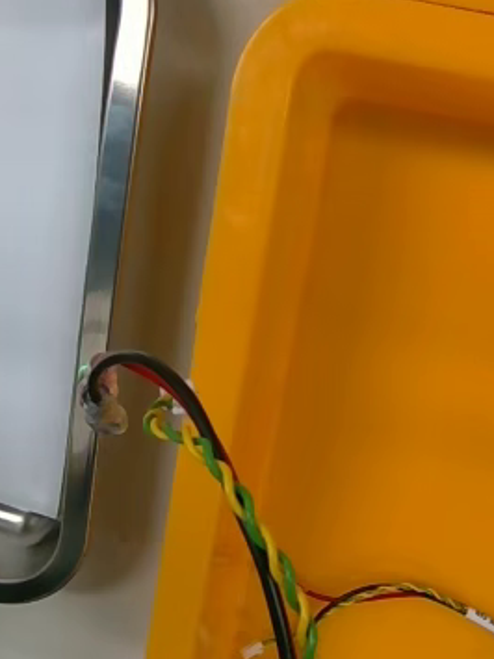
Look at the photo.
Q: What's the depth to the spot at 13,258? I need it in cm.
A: ~29.0 centimetres
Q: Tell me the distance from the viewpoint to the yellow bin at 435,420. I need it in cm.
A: ~26.4 centimetres
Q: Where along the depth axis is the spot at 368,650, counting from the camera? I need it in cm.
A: ~28.7 centimetres
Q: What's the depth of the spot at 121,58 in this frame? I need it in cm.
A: ~23.8 centimetres
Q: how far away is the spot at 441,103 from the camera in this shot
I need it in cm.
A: ~22.7 centimetres
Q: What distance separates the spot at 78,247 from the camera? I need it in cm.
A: ~28.3 centimetres
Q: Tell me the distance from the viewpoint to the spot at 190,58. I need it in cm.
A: ~26.5 centimetres
